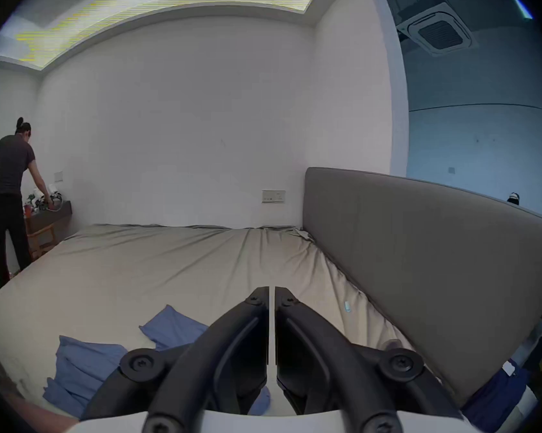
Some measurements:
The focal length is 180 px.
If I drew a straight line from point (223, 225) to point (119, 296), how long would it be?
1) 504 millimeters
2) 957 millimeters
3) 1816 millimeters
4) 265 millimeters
2
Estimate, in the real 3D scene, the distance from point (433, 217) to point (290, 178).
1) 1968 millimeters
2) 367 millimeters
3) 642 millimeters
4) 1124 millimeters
4
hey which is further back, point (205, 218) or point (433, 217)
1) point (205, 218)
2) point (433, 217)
1
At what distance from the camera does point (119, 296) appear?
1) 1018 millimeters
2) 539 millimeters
2
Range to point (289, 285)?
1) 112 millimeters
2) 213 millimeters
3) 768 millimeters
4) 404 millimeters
3
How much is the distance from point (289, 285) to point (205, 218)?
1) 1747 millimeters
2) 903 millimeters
2
